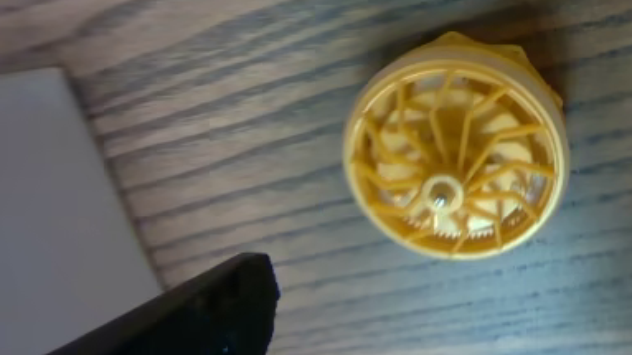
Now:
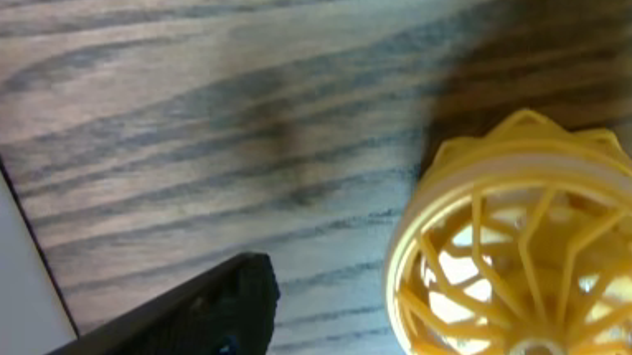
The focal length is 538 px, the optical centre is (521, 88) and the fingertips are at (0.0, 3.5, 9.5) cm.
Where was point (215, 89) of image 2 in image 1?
[222, 28]
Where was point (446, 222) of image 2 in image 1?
[383, 104]
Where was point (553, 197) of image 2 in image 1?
[453, 81]
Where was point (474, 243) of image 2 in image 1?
[399, 120]
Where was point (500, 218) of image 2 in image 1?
[419, 101]
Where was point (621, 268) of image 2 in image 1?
[506, 131]
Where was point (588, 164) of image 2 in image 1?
[483, 58]
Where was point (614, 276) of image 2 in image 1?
[503, 139]
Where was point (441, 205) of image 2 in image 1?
[376, 91]
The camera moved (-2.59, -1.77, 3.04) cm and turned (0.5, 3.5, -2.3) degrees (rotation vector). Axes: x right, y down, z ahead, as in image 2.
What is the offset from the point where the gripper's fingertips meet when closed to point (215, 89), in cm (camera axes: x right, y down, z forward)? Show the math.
Same point in image 1: (222, 28)
Lens distortion: small
Without the rotation = (222, 28) rotated by (-0.5, -3.5, 2.3) degrees = (180, 18)
Disparity in y = 18 - 89 = -71 px
Pixels from centre = 18 - 88 = -70 px
Depth = (focal length × move down - pixels from centre × move ahead) / disparity = (538 × (-1.77) - (-70) × 3.04) / (-71) = (-952.26 - (-212.8)) / (-71) = -739.46 / (-71) = 10.4 cm
Right of the camera = (x - centre x) × depth / focal length = (215 - 521) × 10.4 / 538 = -5.9 cm
Down from the camera = (y - centre y) × depth / focal length = (89 - 88) × 10.4 / 538 = 0.0 cm
From the fingertips = (right, down, depth) - fingertips = (-5.9, 0.0, 10.4) - (0.0, 3.5, 9.5) = (-5.9, -3.5, 0.9) cm
If I closed now, would that point be between the fingertips? no
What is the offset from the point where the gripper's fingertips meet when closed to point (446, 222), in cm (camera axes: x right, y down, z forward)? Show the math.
Same point in image 1: (383, 104)
Lens distortion: small
Without the rotation = (383, 104) rotated by (-0.5, -3.5, 2.3) degrees = (347, 103)
Disparity in y = 103 - 222 = -119 px
Pixels from centre = 103 - 88 = 15 px
Depth = (focal length × move down - pixels from centre × move ahead) / disparity = (538 × (-1.77) - 15 × 3.04) / (-119) = (-952.26 - 45.6) / (-119) = -997.86 / (-119) = 8.4 cm
Right of the camera = (x - centre x) × depth / focal length = (446 - 521) × 8.4 / 538 = -1.2 cm
Down from the camera = (y - centre y) × depth / focal length = (222 - 88) × 8.4 / 538 = 2.1 cm
From the fingertips = (right, down, depth) - fingertips = (-1.2, 2.1, 8.4) - (0.0, 3.5, 9.5) = (-1.2, -1.4, -1.1) cm
If I closed now, would that point be between the fingertips? maybe
